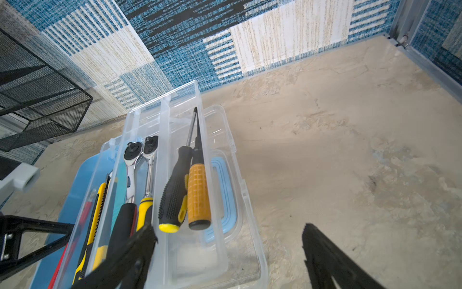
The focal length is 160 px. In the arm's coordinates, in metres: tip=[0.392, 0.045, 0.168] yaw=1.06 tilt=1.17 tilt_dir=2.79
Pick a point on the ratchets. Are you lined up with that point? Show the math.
Ratchets: pixel (131, 153)
Going straight down, the gripper lands at: (269, 260)
Error right in the image ≈ -0.138 m
Error up in the image ≈ 0.103 m
Image right, in the arm's axes = (cos(yaw), sin(yaw)) = (cos(1.06), sin(1.06)) = (0.489, 0.872)
Image up, in the arm's axes = (-sin(yaw), cos(yaw)) = (-0.872, 0.489)
Move = error right × image right + error up × image up = -0.138 × (0.489, 0.872) + 0.103 × (-0.872, 0.489) = (-0.157, -0.070) m
New position = tip + move = (0.392, 0.045) + (-0.157, -0.070) = (0.235, -0.025) m
Distance to move = √((-0.157)² + (-0.070)²) = 0.172 m
Lined up (within 0.02 m)? 0.172 ≥ 0.02, so no
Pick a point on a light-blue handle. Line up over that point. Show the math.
Light-blue handle: pixel (224, 185)
Going straight down, the gripper lands at: (269, 260)
Error right in the image ≈ -0.059 m
Error up in the image ≈ 0.105 m
Image right, in the arm's axes = (cos(yaw), sin(yaw)) = (cos(1.06), sin(1.06)) = (0.489, 0.872)
Image up, in the arm's axes = (-sin(yaw), cos(yaw)) = (-0.872, 0.489)
Move = error right × image right + error up × image up = -0.059 × (0.489, 0.872) + 0.105 × (-0.872, 0.489) = (-0.120, 0.000) m
New position = tip + move = (0.392, 0.045) + (-0.120, 0.000) = (0.272, 0.045) m
Distance to move = √((-0.120)² + 0.000²) = 0.120 m
Lined up to begin with (within 0.02 m)? 0.120 ≥ 0.02, so no
